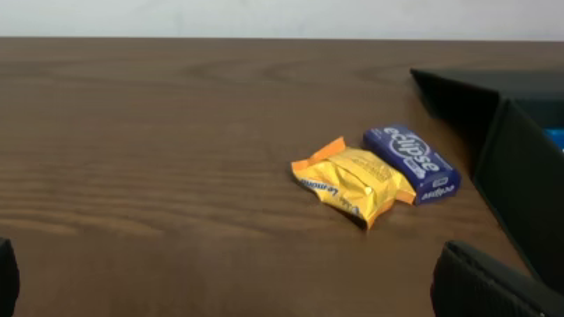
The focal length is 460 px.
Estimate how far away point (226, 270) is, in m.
0.294
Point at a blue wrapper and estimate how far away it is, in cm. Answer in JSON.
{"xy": [395, 144], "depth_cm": 36.8}
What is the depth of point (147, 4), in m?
0.598
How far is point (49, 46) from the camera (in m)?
0.590
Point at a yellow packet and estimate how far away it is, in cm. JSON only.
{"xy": [349, 178], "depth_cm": 33.2}
